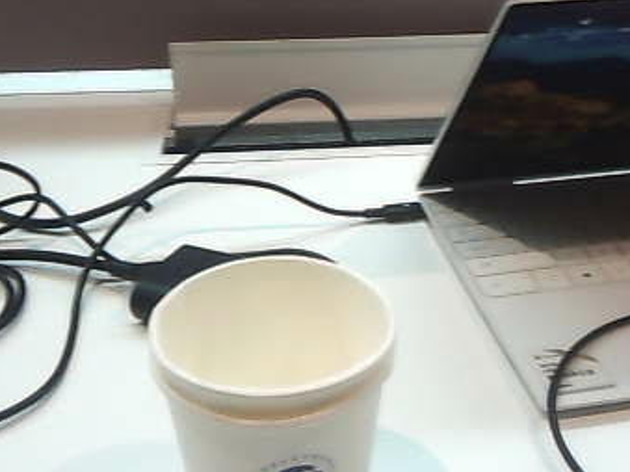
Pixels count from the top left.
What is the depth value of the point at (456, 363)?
The scene depth at the point at (456, 363) is 38.6 cm.
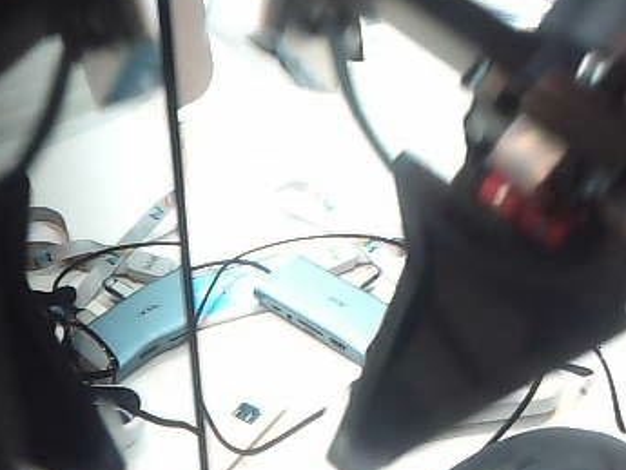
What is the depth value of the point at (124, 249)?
The scene depth at the point at (124, 249) is 71.4 cm.
